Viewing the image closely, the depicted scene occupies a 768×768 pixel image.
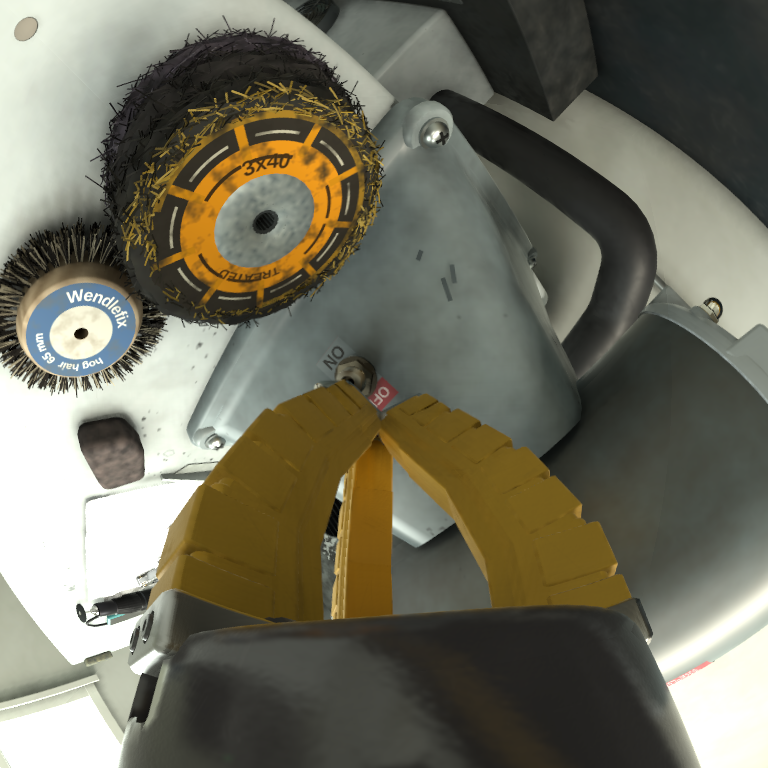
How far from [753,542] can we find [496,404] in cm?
11.1

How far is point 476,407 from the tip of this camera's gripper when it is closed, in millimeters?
40

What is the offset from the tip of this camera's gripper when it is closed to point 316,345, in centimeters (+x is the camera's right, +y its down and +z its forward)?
(-2.6, -3.3, 1.9)

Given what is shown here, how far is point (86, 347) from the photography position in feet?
0.303

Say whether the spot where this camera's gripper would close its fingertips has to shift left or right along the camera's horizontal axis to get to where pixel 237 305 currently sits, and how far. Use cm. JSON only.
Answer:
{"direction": "left", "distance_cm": 3.8}

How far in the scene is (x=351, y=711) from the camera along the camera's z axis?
2.0cm

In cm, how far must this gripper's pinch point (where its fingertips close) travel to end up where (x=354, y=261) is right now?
6.6

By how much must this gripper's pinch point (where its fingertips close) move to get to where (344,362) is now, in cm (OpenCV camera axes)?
(-1.3, -2.6, 1.6)

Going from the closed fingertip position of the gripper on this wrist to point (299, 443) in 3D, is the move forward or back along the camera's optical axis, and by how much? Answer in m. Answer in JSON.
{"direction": "back", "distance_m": 0.056}

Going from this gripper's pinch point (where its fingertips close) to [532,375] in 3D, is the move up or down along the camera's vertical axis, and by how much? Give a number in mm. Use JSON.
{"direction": "up", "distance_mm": 20}

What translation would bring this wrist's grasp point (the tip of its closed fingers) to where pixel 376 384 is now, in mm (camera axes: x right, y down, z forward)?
(0, -17, 15)

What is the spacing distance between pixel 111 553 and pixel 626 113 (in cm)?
89.1

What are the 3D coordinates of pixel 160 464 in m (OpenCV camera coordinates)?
(-0.143, 0.051, 0.200)

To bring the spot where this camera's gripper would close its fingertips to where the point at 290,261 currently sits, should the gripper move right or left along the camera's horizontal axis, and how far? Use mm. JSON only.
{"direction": "left", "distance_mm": 23}

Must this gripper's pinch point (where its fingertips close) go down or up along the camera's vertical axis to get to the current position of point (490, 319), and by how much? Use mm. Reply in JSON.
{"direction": "up", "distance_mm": 41}

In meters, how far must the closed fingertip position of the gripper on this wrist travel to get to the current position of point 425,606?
0.090

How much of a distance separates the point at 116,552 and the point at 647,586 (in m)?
0.375

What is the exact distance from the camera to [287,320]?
6.06 inches

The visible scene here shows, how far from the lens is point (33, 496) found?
5.21 inches

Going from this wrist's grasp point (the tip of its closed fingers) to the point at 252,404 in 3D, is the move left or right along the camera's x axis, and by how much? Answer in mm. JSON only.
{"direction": "left", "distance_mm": 62}
